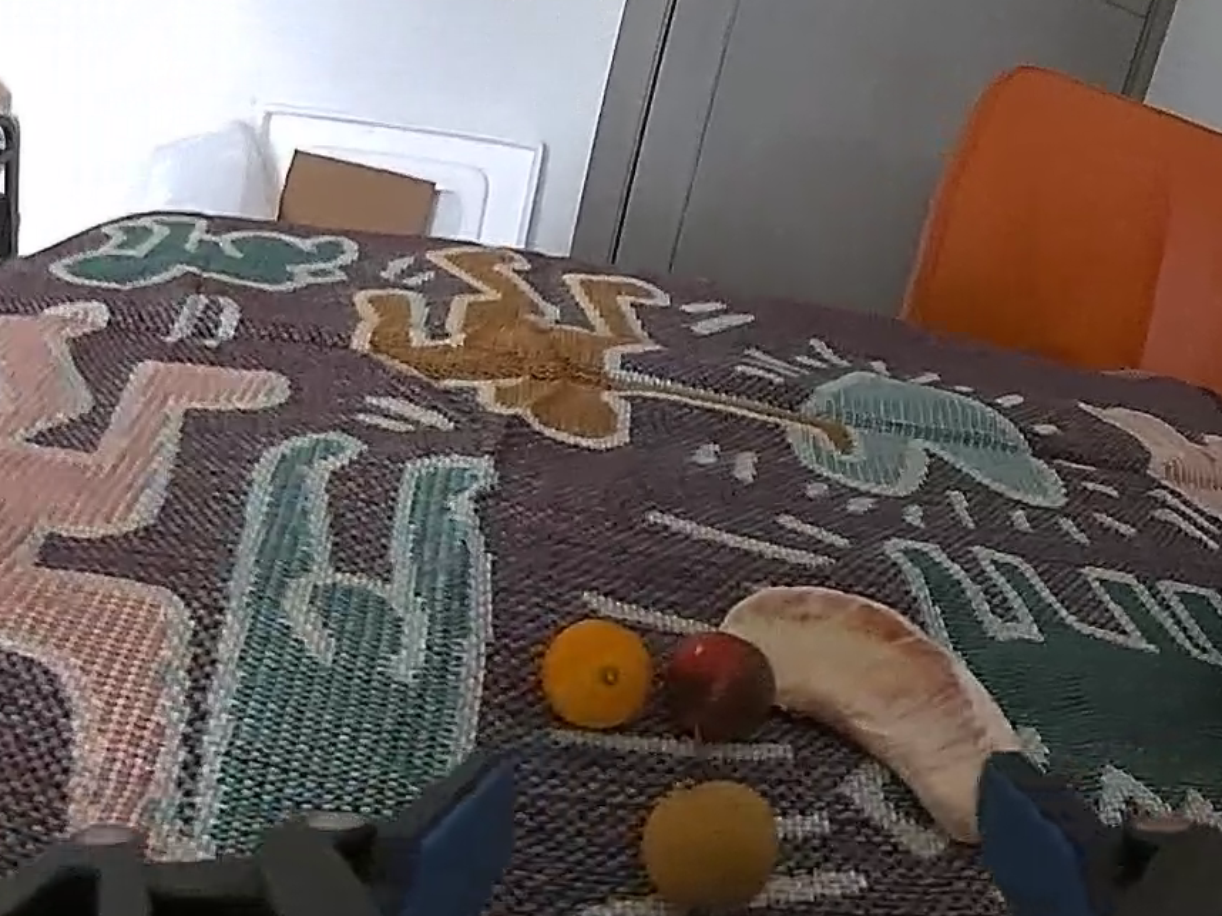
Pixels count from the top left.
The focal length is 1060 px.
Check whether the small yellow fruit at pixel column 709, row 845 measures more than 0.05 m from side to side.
nope
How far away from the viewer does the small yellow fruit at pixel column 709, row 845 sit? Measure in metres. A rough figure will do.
approximately 0.19 m
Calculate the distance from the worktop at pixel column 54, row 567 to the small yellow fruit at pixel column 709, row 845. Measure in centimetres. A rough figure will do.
approximately 17 cm
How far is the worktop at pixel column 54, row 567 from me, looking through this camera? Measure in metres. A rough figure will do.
approximately 0.22 m
